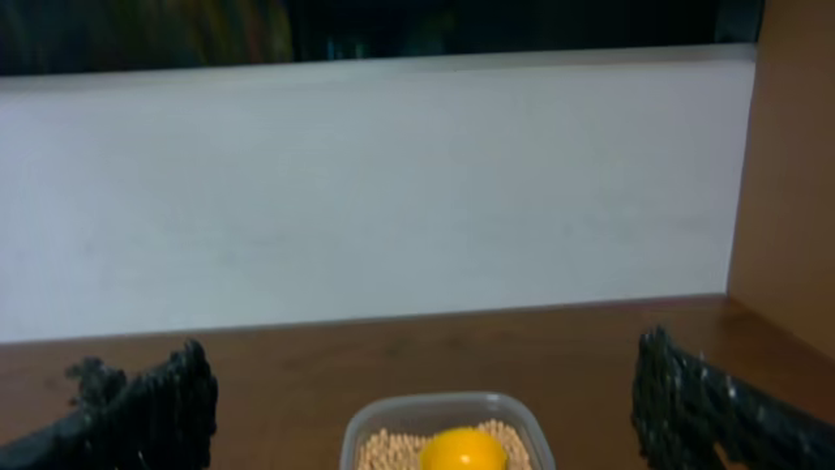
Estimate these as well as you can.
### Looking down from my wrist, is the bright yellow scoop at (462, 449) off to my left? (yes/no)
No

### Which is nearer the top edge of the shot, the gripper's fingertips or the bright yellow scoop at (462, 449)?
The gripper's fingertips

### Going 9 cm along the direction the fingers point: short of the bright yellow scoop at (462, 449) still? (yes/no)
Yes

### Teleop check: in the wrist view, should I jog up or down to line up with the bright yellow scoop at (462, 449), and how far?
22.5 cm down

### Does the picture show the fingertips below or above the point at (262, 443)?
Above

